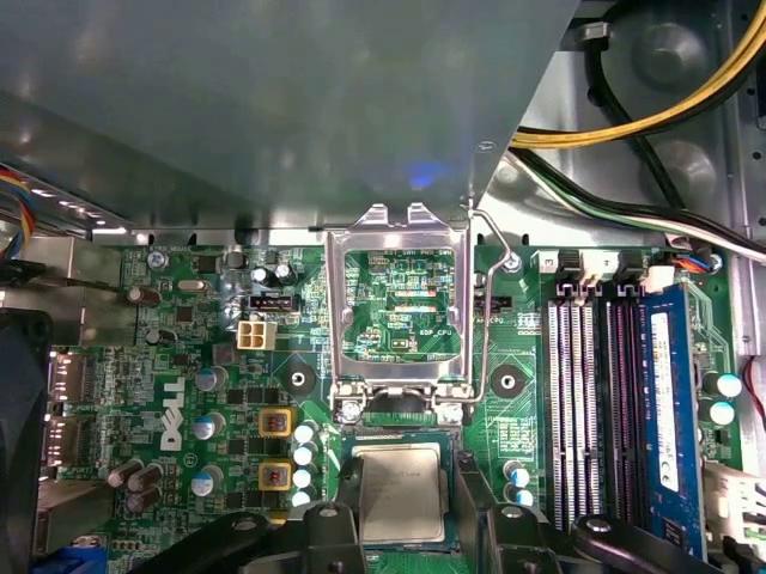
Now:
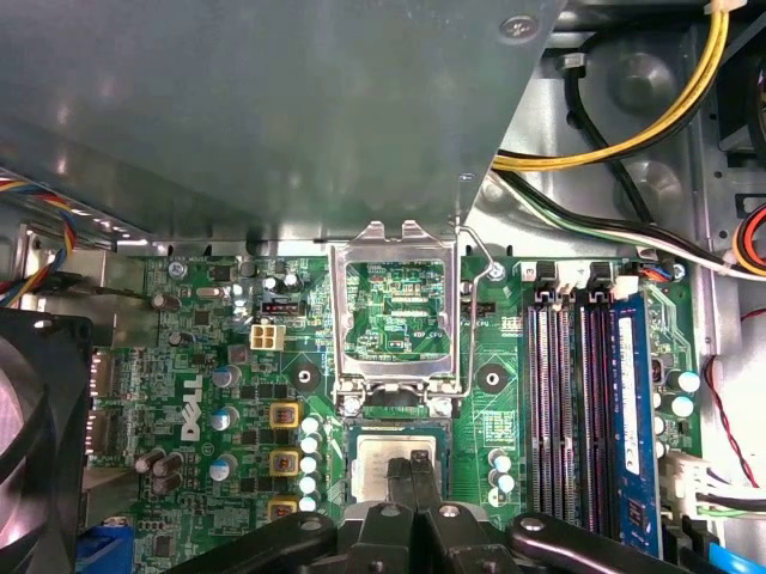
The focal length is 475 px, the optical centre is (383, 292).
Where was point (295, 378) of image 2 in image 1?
[287, 381]
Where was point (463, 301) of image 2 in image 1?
[476, 295]
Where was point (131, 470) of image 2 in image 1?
[103, 484]
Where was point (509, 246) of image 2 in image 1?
[525, 235]
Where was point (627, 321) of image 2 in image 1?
[662, 316]
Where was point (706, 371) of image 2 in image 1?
[745, 373]
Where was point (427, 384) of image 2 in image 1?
[435, 388]
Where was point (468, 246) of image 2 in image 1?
[480, 235]
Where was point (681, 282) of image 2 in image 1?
[717, 274]
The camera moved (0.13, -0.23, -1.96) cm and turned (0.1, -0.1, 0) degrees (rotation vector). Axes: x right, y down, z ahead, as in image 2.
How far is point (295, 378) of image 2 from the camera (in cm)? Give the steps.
Same point in image 1: (287, 381)
Lens distortion: small
Without the rotation = (287, 381) rotated by (-0.1, 0.1, 0) degrees = (288, 382)
Shift in x = 288 - 295 = -7 px, too small to triangulate
Estimated depth: about 19.2 cm
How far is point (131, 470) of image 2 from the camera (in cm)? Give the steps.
Same point in image 1: (103, 484)
Lens distortion: small
Without the rotation = (103, 484) rotated by (-0.1, 0.1, 0) degrees = (104, 485)
Shift in x = 104 - 131 = -27 px
Pixels from centre = 104 - 383 = -279 px
Depth = (focal length * move right - pixels from centre * move ahead) / shift = (475 * 0.13 - (-279) * (-1.96)) / (-27) = (61.75 - 546.84) / (-27) = -485.09 / (-27) = 18.0 cm
